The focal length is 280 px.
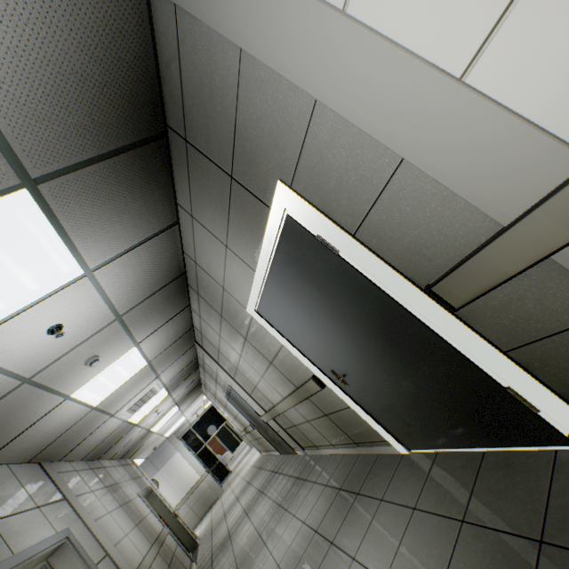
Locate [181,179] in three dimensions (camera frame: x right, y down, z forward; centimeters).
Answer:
(-91, -94, 253)

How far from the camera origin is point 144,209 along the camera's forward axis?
8.43 feet

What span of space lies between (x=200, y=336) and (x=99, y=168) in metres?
4.23

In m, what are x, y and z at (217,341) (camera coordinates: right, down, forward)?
(-1.21, 1.03, 5.13)

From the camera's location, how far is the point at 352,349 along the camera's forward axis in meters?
2.34

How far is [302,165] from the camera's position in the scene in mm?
1584

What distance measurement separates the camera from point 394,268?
158cm

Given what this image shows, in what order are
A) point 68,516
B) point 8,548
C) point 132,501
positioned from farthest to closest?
point 132,501
point 68,516
point 8,548

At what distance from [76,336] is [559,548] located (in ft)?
12.8

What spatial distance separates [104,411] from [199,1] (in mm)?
5807

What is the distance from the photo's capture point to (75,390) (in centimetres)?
375

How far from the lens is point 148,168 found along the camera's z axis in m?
2.31

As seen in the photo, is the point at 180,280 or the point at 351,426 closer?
the point at 351,426

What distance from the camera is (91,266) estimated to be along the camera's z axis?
2.53 metres

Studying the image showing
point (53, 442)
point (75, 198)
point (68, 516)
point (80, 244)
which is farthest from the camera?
point (53, 442)

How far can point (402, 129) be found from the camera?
1.12 meters

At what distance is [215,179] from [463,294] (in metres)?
1.84

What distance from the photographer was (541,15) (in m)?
0.77

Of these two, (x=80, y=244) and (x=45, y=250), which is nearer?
(x=45, y=250)

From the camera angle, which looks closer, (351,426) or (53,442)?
(351,426)

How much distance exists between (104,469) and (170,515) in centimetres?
321

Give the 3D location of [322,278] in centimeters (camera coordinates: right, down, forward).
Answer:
(27, -4, 204)

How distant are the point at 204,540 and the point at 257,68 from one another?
1074 centimetres
